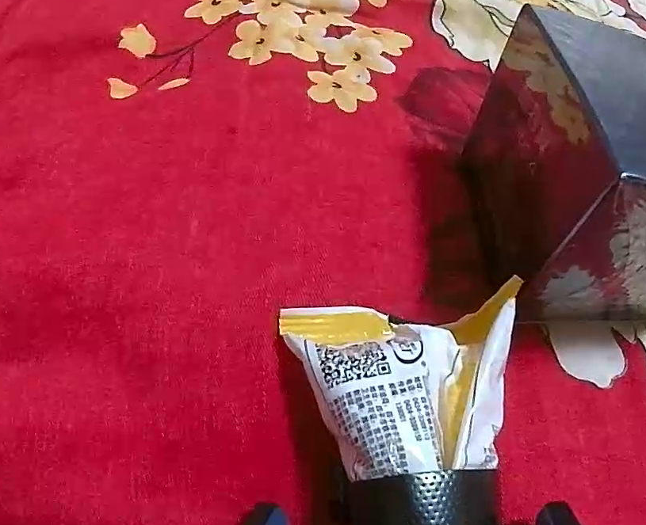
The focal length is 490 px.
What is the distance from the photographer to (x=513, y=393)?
5.02 inches

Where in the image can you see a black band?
(426, 519)

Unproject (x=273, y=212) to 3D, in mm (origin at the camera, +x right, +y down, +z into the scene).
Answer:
(-14, -15, 141)

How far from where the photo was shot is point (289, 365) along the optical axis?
0.12 metres

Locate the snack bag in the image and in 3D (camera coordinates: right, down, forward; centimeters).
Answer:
[414,466], at (1.8, 4.1, 9.0)

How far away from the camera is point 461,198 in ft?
0.50

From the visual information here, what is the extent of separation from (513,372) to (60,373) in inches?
5.02

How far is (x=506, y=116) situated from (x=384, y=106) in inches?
1.80

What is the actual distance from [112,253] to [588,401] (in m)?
0.15

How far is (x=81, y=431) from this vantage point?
10.8cm

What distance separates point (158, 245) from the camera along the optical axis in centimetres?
13.3

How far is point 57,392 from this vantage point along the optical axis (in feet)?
0.37

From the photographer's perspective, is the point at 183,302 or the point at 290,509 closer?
the point at 290,509

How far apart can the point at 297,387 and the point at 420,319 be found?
0.128ft

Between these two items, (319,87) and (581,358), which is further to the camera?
(319,87)

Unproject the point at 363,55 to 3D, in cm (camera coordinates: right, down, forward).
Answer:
(1.2, -8.2, 17.9)

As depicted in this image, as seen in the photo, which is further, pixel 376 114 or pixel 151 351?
pixel 376 114

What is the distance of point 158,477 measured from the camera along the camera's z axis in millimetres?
105

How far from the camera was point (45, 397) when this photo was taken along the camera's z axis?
0.11 metres
